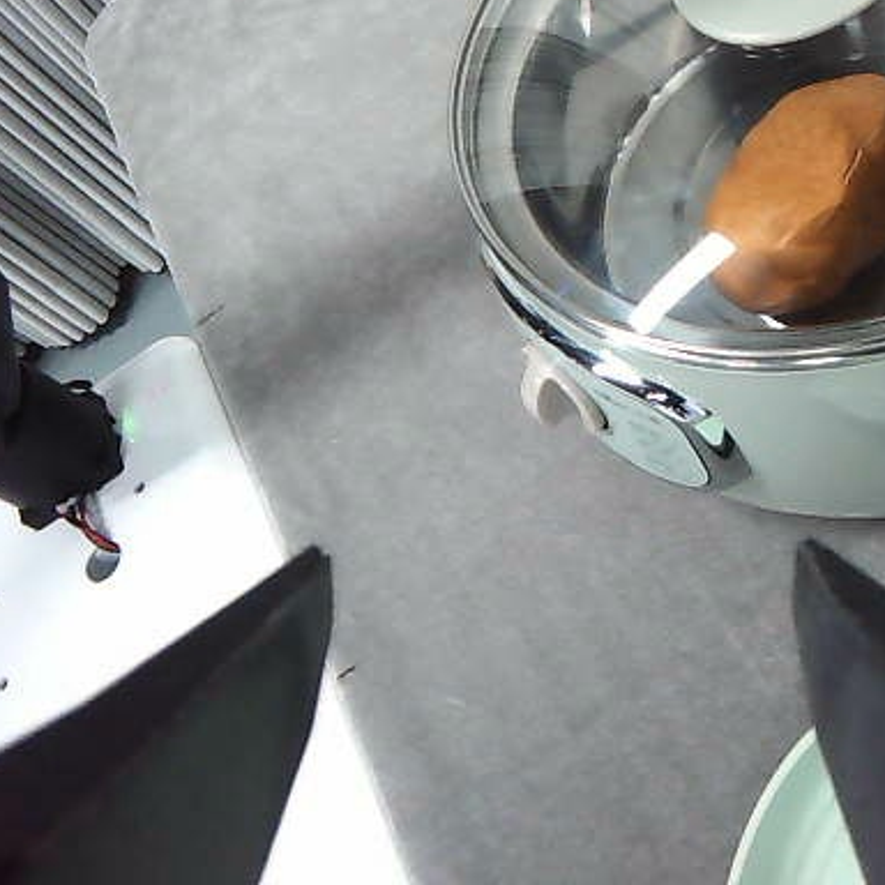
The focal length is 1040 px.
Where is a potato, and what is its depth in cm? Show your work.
Position in the image: (823, 180)
Edge pixels: (751, 129), (876, 254)
Size in the image = sqrt((876 - 751)^2 + (254 - 129)^2) = 177 px
Actual size ≈ 6.0 cm
Depth = focal length * actual size / size in the image = 1040 * 6.0 / 177 = 35.3 cm
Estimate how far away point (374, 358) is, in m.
0.500
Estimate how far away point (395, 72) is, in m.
0.594
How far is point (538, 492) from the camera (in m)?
0.433
